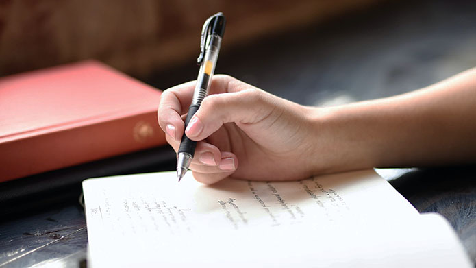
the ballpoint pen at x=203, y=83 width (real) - 0.9 cm
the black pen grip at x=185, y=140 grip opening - 1.1 cm
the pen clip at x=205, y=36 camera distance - 59.6 cm
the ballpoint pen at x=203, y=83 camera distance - 58.0 cm
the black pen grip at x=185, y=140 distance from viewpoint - 54.8 cm
